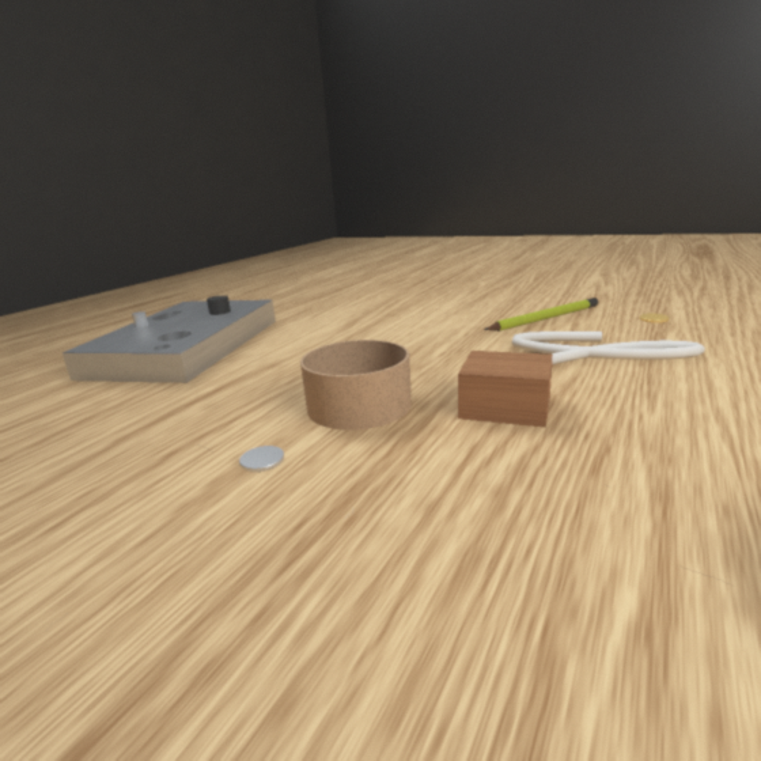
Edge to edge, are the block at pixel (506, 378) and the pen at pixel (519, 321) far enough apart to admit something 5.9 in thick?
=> no
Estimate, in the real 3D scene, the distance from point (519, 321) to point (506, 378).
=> around 6.0 in
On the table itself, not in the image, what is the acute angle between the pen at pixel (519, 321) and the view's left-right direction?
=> around 30 deg
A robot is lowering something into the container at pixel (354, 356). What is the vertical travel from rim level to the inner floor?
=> around 0.8 in
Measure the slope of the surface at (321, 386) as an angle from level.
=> around 90 deg
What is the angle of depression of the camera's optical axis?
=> around 22 deg
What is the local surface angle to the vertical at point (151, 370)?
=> around 0 deg
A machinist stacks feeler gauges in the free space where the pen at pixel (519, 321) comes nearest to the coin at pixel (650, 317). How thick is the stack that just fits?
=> around 1.5 in
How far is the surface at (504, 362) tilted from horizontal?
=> around 0 deg
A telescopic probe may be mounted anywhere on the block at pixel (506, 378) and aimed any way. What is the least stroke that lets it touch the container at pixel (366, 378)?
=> around 1.0 in
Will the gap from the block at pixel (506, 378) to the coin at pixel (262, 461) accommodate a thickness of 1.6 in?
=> yes
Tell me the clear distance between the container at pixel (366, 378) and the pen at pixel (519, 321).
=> around 4.2 in
